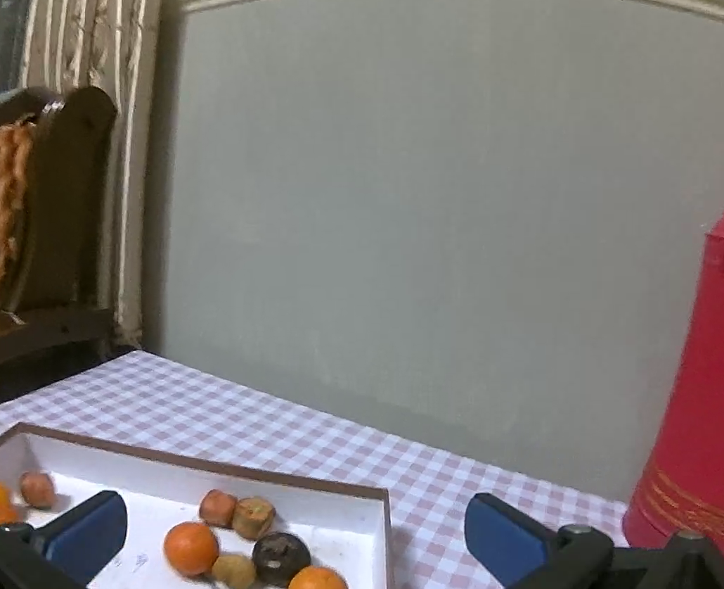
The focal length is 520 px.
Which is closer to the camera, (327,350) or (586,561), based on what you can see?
(586,561)

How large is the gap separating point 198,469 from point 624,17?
2.027 feet

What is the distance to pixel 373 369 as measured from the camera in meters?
0.634

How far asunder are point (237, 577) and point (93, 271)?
58.1 centimetres

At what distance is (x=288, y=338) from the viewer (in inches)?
26.82

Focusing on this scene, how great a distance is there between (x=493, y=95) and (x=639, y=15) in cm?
20.1

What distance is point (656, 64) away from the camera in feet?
1.497

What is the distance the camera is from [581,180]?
0.510m

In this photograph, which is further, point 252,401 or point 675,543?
point 252,401

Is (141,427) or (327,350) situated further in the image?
(327,350)

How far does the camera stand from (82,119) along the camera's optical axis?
2.117ft

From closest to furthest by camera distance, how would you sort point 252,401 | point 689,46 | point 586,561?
point 586,561 < point 689,46 < point 252,401

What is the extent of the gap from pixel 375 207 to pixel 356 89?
15.0 centimetres

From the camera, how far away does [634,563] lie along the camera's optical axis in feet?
0.254

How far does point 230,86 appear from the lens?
67.8 cm

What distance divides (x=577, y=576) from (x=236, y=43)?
746 millimetres

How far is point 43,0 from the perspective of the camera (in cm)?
70.2

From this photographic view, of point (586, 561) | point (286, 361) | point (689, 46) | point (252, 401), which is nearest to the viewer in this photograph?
point (586, 561)

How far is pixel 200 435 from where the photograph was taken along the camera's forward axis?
20.27 inches

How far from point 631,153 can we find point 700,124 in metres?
0.091

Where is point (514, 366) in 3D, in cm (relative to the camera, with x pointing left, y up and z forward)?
(-17.0, -7.5, 56.1)

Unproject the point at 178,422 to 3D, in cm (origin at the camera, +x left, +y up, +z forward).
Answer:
(19.9, -13.7, 53.5)

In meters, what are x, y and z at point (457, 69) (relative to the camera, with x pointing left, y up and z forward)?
(-0.112, 0.256, 0.551)
